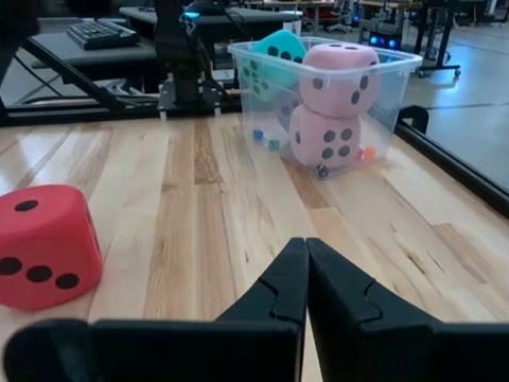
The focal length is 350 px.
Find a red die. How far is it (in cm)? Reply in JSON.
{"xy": [35, 246], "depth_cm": 25.8}
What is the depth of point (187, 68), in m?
0.67
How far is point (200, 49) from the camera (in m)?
0.67
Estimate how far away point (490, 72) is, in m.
4.52
